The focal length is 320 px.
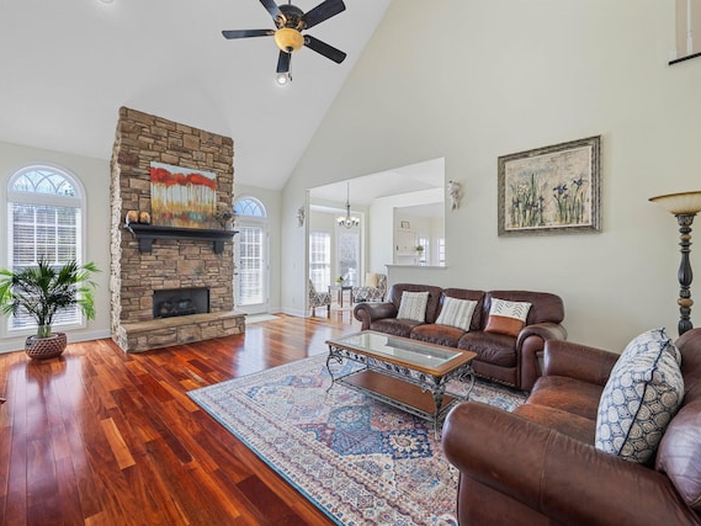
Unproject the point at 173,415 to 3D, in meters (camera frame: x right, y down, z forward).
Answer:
(-1.44, 1.23, 2.56)

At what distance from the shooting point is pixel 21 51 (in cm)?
345

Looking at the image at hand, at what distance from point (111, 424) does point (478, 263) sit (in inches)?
162

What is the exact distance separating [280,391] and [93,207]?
429cm

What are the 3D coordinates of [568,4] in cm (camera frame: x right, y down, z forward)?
(229, -273, 348)

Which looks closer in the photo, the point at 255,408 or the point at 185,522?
the point at 185,522

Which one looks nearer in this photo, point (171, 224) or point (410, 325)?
point (410, 325)

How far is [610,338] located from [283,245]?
578cm

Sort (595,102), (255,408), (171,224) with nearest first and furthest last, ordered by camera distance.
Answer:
(255,408)
(595,102)
(171,224)

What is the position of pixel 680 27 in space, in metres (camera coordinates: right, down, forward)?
(2.93, -2.09, 2.96)

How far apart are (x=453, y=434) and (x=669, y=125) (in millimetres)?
3641

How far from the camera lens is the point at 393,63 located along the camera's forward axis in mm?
4932

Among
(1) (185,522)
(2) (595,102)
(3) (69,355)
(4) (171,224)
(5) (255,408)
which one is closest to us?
(1) (185,522)

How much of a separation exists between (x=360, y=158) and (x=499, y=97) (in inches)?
88.0

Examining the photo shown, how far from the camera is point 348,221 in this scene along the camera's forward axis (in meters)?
8.22

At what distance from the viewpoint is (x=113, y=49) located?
12.4 feet

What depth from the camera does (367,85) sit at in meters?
5.31

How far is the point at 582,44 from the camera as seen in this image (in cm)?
343

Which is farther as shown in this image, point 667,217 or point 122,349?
point 122,349

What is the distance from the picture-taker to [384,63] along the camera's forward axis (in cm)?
504

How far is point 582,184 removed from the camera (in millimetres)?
3495

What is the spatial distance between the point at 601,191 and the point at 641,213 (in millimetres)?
392

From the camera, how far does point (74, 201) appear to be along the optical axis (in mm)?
4718
